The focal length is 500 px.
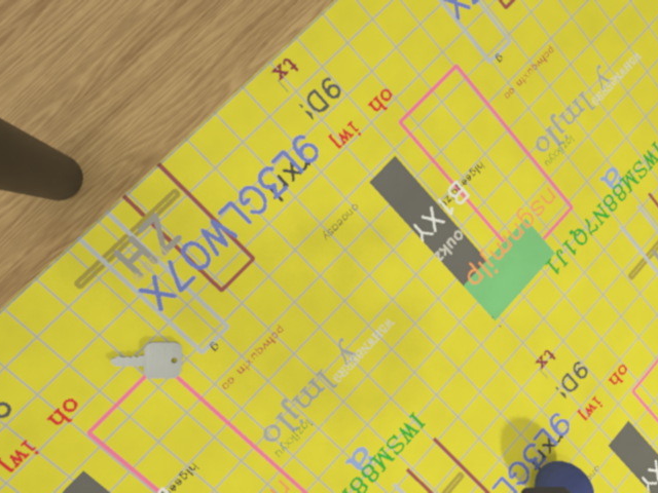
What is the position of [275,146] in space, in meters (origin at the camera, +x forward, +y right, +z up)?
(0.358, -0.039, 0.071)

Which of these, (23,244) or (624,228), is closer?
(624,228)

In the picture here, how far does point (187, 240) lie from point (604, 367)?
1.183 feet

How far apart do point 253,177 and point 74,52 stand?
0.797 metres

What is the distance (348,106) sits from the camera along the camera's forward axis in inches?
14.58

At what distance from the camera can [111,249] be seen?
1.089 ft

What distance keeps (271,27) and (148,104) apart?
0.300m

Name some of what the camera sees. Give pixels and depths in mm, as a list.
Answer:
- ball [563, 477]: 392 mm
- key [155, 359]: 338 mm

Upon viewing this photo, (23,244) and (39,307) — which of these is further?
(23,244)

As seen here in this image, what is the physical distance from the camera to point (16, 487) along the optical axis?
0.322 m

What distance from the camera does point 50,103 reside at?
0.936m

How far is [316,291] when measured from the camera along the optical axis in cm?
36.9

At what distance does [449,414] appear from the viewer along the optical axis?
1.314 ft

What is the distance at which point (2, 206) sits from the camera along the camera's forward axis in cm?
92.1

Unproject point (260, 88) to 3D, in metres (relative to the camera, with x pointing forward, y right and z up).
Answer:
(0.353, -0.049, 0.111)

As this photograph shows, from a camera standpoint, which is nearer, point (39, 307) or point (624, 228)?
point (39, 307)

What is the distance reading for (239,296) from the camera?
35.5 cm

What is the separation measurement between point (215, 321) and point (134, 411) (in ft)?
0.265
